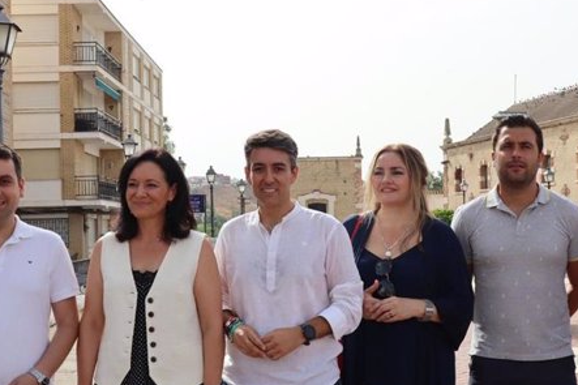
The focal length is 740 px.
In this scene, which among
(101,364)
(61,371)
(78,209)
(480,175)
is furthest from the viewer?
(480,175)

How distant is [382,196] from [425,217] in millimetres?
240

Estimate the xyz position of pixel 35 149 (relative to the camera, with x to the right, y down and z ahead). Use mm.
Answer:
(-11249, -1899, 33812)

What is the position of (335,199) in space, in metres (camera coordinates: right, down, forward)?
(3.68, 0.52, 57.62)

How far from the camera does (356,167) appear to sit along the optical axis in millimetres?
58043

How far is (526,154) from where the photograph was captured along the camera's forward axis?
3790mm

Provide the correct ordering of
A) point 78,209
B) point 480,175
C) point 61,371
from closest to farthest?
point 61,371 → point 78,209 → point 480,175

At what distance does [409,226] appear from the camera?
367 centimetres

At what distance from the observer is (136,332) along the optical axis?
127 inches

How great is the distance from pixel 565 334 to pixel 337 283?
126cm

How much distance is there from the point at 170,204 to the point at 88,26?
116 ft

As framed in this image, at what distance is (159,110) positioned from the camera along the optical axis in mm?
50253

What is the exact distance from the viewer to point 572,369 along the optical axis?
12.1 feet

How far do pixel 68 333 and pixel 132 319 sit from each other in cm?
34

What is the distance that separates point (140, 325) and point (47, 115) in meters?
32.2

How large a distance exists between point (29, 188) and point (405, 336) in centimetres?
3330

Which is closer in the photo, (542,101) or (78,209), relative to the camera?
(78,209)

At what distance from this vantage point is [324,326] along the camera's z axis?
3265 millimetres

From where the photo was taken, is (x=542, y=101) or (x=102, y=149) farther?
(x=542, y=101)

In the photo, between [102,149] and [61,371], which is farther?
[102,149]

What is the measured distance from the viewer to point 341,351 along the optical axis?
348cm

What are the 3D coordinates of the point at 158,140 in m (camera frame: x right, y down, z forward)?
(-8.53, -3.41, 49.36)

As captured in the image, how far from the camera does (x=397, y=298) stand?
3.45 metres
